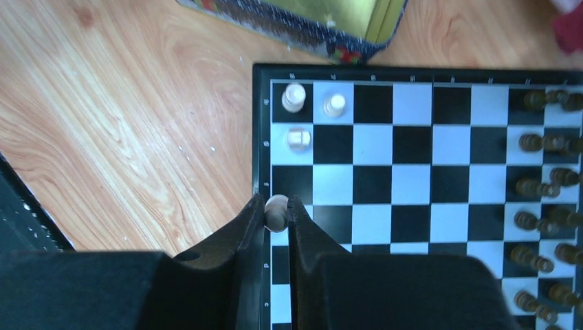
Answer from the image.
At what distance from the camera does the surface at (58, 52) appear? around 0.231 m
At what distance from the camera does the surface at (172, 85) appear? around 0.237 m
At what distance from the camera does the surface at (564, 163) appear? around 0.242 m
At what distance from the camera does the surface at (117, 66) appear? around 0.234 m
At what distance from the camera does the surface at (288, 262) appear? around 0.232 m
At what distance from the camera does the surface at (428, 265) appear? around 0.033 m
